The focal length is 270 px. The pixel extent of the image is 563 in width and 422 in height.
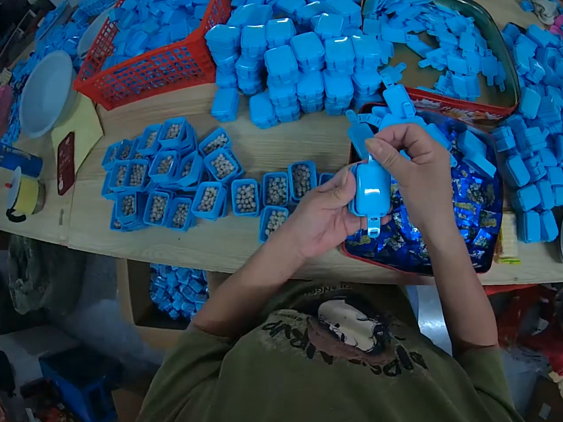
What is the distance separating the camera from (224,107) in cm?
45.8

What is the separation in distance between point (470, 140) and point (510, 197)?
0.142m

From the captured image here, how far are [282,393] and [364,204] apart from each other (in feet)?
0.668

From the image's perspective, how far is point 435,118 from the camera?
0.392 metres

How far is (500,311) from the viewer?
851 mm

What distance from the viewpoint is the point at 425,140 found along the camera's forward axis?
22.4 centimetres

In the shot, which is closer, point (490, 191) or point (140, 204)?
point (490, 191)

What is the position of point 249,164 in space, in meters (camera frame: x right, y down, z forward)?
(-0.060, -0.084, 0.485)

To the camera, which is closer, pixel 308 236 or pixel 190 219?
pixel 308 236

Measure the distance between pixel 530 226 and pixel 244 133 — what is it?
1.841 feet

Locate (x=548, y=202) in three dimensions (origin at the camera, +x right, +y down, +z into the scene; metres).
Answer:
(0.497, -0.029, 0.322)

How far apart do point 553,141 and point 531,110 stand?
0.114 metres

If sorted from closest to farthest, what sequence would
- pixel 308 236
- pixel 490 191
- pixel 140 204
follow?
pixel 308 236
pixel 490 191
pixel 140 204

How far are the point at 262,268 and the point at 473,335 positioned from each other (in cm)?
27.8

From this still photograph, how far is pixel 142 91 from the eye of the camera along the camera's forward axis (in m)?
0.531

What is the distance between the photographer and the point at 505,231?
0.354 meters

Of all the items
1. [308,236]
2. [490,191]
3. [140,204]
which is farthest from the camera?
[140,204]

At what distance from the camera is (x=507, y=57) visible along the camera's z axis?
35.5 centimetres

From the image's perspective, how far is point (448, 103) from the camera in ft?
1.266

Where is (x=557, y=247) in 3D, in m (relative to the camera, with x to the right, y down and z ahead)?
(0.547, 0.061, 0.324)

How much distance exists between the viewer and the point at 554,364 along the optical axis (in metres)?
0.408

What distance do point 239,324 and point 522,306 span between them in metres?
1.181

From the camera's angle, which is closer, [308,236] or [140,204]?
[308,236]
